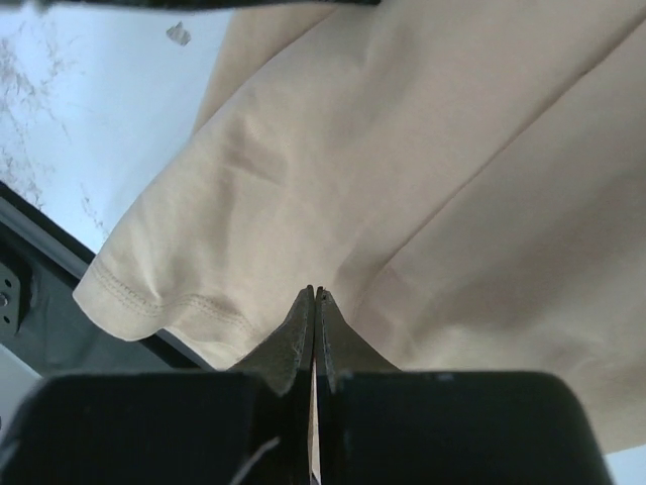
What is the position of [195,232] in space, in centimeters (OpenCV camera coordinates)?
(-5.5, -0.5, 17.2)

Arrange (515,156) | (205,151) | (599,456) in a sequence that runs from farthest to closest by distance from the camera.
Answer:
(205,151) → (515,156) → (599,456)

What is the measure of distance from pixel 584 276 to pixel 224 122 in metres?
0.14

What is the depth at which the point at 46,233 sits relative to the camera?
0.24 meters

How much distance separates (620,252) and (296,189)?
11.4 centimetres

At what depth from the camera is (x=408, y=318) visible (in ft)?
0.54

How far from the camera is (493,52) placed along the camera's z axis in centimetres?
11.7

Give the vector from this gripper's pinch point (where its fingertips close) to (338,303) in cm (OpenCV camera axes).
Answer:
(1.0, 0.6, 2.7)

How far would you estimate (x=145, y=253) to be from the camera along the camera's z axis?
0.570 ft

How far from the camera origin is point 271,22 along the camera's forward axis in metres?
0.14

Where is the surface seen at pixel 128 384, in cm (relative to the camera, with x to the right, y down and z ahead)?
(-1.7, 1.2, 3.4)

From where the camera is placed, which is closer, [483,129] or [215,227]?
[483,129]

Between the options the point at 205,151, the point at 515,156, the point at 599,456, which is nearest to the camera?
the point at 599,456

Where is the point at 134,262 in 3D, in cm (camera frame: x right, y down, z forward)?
(-8.4, 0.8, 17.6)

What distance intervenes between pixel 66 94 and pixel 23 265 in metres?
0.13

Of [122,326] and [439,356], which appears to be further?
[122,326]

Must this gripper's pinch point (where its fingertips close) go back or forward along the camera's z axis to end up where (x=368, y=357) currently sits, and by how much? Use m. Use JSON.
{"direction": "back", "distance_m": 0.063}

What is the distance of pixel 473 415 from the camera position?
0.03 m

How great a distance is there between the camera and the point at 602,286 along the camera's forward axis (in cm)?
13.2

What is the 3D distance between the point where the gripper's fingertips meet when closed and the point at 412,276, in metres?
0.04

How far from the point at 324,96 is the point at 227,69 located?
0.133ft

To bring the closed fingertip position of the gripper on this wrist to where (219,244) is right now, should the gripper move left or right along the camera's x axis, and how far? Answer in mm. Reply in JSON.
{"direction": "left", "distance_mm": 44}

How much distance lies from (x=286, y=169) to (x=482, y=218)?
0.248ft

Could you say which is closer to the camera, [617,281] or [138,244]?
[617,281]

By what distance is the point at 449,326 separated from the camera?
0.506ft

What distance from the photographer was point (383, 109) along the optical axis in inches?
5.38

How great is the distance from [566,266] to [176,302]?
16.8 centimetres
